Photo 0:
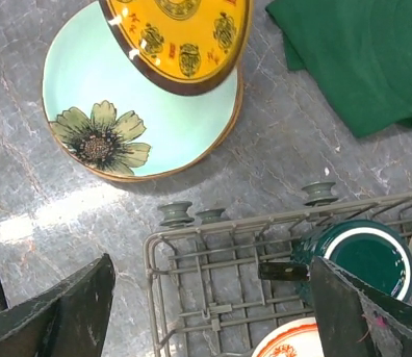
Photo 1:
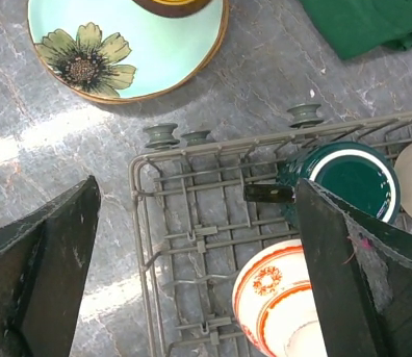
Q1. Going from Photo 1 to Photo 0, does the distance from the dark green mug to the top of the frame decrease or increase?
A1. Increase

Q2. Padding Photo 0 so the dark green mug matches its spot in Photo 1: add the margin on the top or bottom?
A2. Bottom

